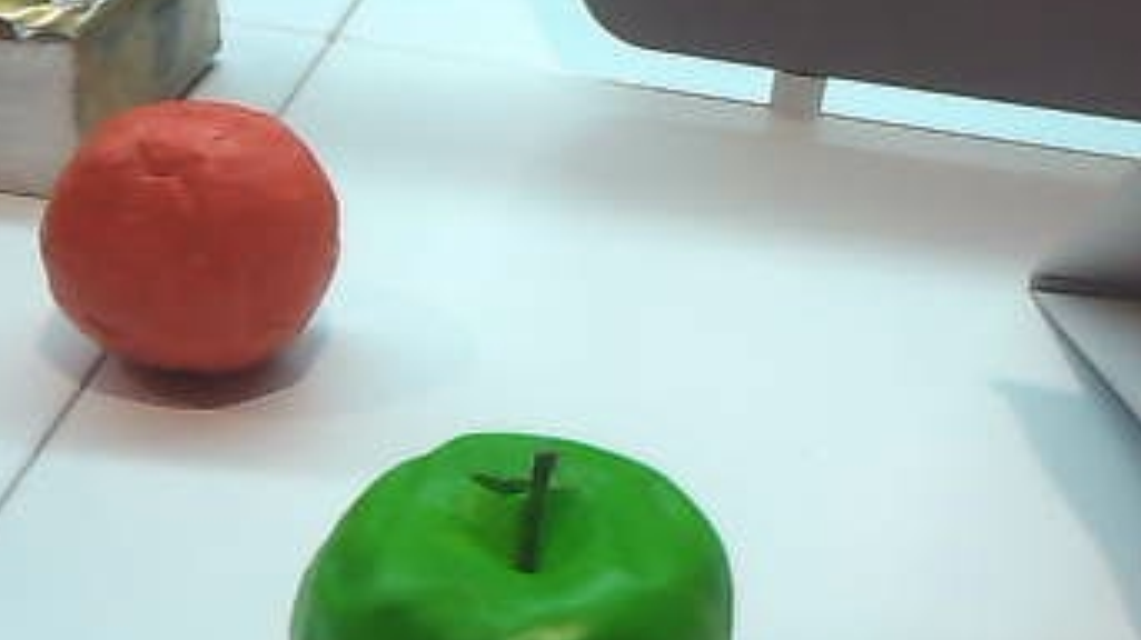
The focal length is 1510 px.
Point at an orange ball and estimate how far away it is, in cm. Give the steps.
Location: (191, 241)
Endpoints: (190, 101), (190, 368)
Apparent size = 368 - 101 = 267 px
Actual size ~ 6.8 cm
Depth = focal length * actual size / apparent size = 1510 * 6.8 / 267 = 38.5 cm
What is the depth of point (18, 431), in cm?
37.9
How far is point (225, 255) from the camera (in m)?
0.38
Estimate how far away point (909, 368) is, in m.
0.48
